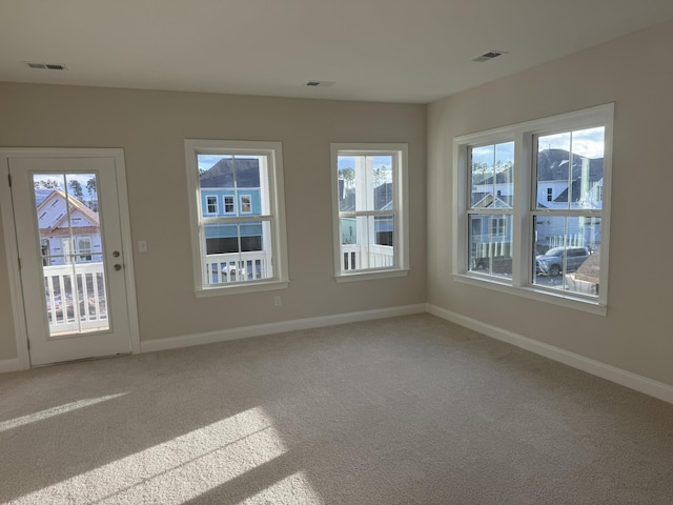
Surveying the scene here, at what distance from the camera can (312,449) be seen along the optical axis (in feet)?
8.63

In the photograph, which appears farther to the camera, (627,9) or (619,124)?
(619,124)

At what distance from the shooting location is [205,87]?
167 inches

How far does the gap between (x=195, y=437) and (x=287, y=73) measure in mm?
2922

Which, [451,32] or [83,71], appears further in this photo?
[83,71]

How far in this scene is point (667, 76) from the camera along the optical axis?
9.65 ft

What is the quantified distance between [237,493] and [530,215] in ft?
11.0

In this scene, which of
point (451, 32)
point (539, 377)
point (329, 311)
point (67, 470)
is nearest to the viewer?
point (67, 470)

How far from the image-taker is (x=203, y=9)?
2.53 metres

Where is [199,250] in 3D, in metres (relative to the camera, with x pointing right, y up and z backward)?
(-1.40, 0.02, -4.55)

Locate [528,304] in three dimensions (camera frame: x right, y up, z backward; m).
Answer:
(1.79, -0.48, -4.16)

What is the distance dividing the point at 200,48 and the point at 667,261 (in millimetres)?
3539

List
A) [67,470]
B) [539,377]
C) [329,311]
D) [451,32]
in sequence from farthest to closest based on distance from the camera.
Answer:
[329,311], [539,377], [451,32], [67,470]

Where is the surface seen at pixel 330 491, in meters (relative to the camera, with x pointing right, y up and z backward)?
(-0.03, -1.20, -2.25)

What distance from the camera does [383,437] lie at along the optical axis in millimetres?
2738

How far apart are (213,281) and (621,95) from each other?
3958mm

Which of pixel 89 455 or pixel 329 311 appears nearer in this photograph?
pixel 89 455

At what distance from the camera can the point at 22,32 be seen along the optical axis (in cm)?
276

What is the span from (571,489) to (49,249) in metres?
4.39

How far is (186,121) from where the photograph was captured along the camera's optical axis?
173 inches

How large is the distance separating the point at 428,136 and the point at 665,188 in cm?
278

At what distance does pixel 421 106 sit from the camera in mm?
5340

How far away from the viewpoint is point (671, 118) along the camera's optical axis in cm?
295
